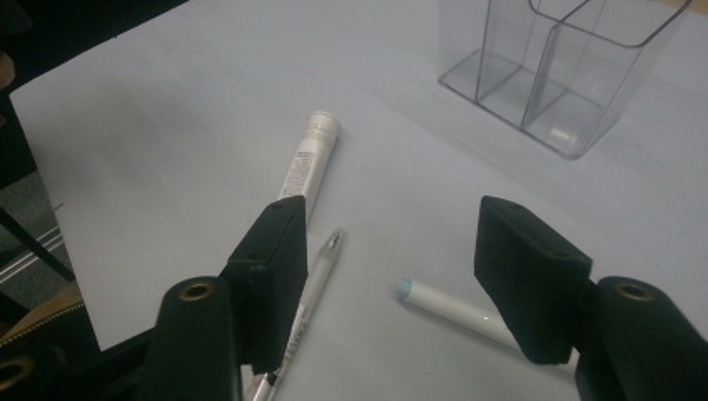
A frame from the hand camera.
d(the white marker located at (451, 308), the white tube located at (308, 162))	0.130 meters
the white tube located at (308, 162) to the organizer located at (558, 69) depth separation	0.040 meters
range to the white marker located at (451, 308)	0.195 meters
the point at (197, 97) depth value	0.338 meters
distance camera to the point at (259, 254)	0.071 meters
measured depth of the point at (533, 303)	0.074 meters
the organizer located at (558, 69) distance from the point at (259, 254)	0.211 meters
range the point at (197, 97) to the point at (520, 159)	0.284 meters
